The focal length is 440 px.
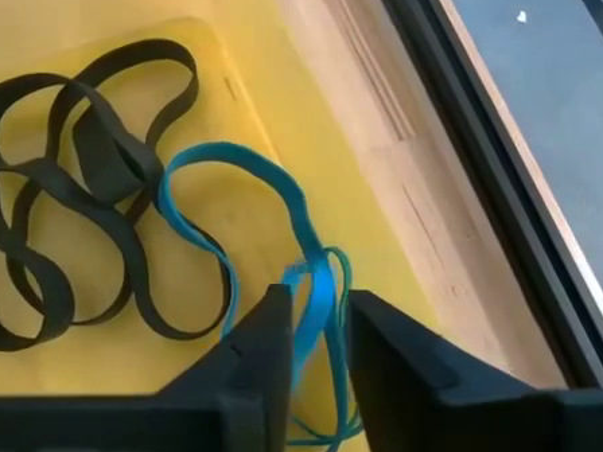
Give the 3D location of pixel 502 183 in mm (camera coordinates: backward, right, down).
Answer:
(-221, 100, -21)

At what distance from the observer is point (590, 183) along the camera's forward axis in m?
0.882

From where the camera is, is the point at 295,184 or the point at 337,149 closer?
the point at 295,184

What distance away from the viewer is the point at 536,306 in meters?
0.221

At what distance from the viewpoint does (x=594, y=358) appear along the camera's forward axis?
209 millimetres

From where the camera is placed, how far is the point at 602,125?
940 millimetres

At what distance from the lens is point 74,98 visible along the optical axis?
0.644ft

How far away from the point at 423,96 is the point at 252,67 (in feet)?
0.303

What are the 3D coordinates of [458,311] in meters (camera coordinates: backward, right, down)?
(-0.215, 0.076, 0.041)

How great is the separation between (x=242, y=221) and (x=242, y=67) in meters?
0.084

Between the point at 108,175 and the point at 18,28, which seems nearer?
the point at 108,175

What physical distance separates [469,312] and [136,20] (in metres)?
0.227

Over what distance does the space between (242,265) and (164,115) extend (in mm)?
83

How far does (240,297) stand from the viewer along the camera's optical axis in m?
0.200

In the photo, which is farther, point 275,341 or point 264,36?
point 264,36

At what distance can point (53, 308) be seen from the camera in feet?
0.550

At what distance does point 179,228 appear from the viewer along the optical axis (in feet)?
0.609

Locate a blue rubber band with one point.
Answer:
(206, 225)
